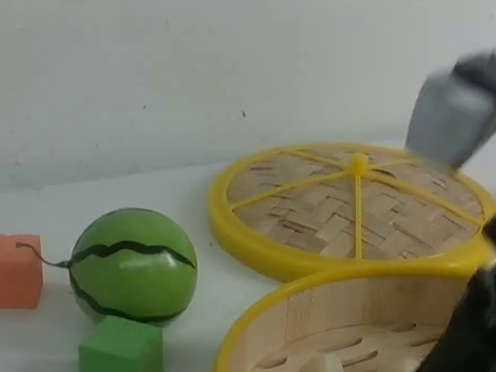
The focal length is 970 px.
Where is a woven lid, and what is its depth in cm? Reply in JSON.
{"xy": [304, 193], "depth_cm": 69.5}
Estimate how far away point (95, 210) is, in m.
0.721
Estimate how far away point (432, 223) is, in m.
0.669
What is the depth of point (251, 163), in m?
0.736
